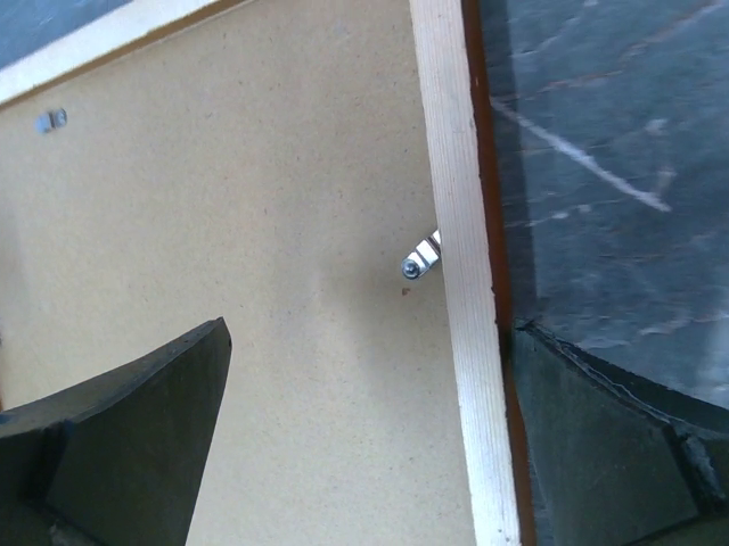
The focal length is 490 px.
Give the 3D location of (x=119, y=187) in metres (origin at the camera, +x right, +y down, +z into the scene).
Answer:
(-0.119, -0.042, 0.240)

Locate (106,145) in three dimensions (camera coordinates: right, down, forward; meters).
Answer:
(-0.125, -0.062, 0.241)

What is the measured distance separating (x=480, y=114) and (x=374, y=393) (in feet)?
0.35

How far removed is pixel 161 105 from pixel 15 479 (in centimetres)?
19.3

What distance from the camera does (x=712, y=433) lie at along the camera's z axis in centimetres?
6.3

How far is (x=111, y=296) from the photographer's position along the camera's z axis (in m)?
0.26

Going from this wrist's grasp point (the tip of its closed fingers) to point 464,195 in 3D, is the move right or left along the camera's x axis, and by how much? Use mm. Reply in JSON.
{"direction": "right", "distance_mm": 30}

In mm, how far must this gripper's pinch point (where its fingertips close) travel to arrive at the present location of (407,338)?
32

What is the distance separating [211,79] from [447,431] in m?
0.17

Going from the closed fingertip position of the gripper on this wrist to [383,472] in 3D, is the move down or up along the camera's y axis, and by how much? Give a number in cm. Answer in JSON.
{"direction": "down", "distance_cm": 6.0}

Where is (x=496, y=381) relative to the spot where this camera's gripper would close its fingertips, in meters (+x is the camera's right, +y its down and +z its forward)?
(0.041, 0.017, 0.007)

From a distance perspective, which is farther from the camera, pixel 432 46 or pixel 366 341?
pixel 366 341

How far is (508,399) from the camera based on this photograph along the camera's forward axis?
15.7cm

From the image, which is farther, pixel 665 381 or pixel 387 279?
pixel 387 279

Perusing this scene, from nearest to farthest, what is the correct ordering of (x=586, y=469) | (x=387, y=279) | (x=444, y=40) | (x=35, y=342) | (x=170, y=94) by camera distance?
(x=586, y=469)
(x=444, y=40)
(x=387, y=279)
(x=170, y=94)
(x=35, y=342)

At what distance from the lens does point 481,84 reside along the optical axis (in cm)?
15.2

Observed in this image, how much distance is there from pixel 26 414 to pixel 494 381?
0.407 feet

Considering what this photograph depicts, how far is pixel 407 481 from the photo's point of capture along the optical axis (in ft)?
0.61

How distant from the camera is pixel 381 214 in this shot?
0.17 metres

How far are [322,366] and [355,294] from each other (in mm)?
35

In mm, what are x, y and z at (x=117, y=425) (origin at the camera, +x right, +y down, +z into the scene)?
(-42, 26, 84)

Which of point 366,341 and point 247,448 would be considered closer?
point 366,341

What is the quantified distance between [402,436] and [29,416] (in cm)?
13.2

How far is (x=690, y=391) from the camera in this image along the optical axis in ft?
0.46

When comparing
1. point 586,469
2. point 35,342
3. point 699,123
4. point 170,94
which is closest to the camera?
point 586,469

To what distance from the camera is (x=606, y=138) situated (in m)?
0.14

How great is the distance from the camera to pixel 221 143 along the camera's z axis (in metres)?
0.21
